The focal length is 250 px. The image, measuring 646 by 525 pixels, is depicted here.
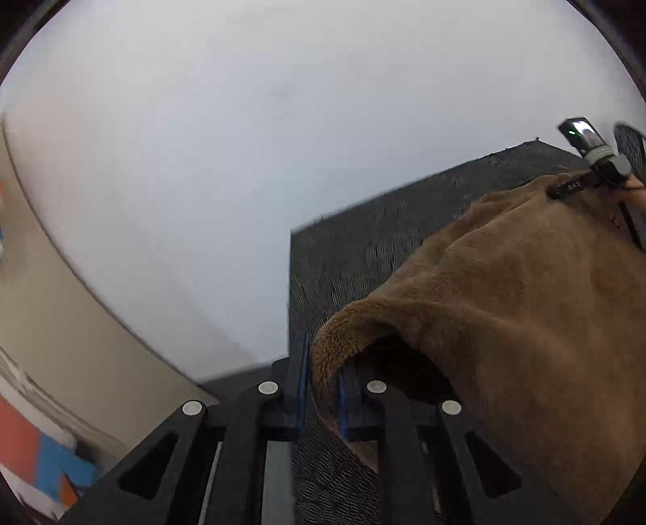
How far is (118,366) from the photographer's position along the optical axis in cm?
60.8

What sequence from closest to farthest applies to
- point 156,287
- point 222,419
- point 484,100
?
point 222,419 → point 484,100 → point 156,287

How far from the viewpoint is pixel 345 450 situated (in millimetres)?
174

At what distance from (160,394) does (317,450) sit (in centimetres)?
88.4

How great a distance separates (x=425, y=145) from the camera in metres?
0.471

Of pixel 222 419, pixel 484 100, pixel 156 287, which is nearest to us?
pixel 222 419

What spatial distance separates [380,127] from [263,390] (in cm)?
53.0

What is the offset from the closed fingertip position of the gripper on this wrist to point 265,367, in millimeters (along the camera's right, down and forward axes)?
(-212, 317, 738)

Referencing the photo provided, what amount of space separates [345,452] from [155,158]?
65.2 centimetres

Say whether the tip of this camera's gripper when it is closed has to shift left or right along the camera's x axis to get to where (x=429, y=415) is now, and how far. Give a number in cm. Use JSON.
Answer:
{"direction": "right", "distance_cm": 3.4}

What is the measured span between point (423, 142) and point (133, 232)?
0.777 m

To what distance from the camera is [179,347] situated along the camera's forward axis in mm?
799

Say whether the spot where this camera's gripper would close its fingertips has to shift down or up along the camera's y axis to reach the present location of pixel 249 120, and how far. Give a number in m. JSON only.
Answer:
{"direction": "up", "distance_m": 0.350}

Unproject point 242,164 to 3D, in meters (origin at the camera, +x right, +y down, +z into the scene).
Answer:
(-0.172, -0.236, 0.482)

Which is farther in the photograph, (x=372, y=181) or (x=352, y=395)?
(x=372, y=181)

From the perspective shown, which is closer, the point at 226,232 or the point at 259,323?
the point at 226,232

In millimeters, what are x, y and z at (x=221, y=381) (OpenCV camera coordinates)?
(-423, 452, 913)

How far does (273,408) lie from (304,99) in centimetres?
51.9

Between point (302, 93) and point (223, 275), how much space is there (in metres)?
0.489

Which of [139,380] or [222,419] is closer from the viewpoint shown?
[222,419]

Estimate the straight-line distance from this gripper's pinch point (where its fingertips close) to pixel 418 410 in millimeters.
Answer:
72

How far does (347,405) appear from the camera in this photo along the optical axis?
70 millimetres

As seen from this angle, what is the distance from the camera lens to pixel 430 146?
1.548 feet

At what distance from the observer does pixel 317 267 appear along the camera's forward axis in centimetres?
40.2

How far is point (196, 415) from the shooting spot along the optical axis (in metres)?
0.060

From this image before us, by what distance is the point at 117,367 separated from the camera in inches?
23.62

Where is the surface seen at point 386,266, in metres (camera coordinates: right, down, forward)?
(0.092, -0.009, 0.344)
